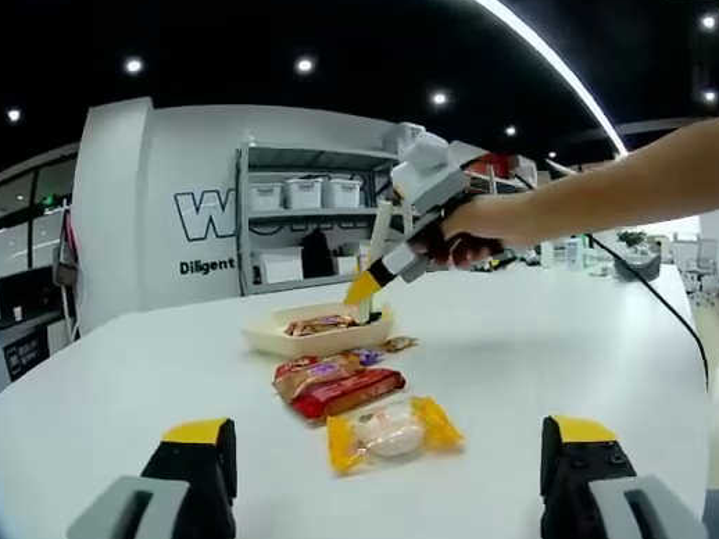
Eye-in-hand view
further back: the small bar @ x=397, y=343 or the surface at x=306, y=464: The small bar @ x=397, y=343
the surface at x=596, y=143 z distance from camera: 348.7 cm
the white table @ x=562, y=363 distance to camera: 22.0 cm
